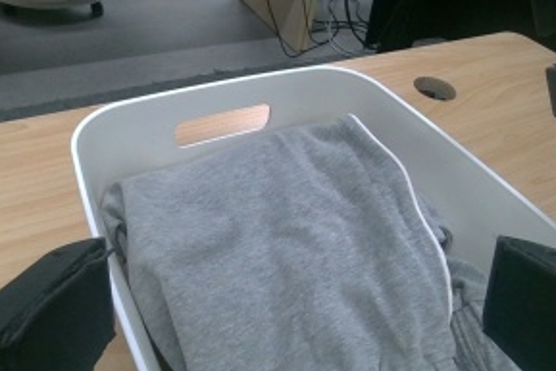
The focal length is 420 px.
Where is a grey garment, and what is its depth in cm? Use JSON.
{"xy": [289, 283], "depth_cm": 22.4}
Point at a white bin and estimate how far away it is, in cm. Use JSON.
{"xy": [124, 145], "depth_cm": 24.7}
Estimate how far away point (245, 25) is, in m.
1.821
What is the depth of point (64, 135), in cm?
35.3
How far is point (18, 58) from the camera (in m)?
1.477
